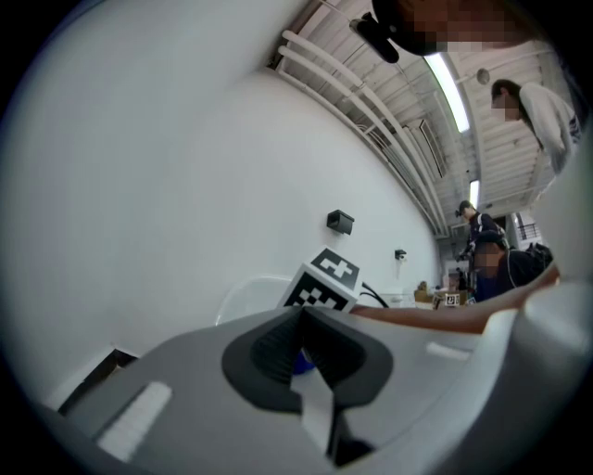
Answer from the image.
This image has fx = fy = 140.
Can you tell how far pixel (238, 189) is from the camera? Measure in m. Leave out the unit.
0.648
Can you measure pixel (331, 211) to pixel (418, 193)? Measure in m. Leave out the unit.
2.392
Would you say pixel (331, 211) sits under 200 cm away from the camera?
yep
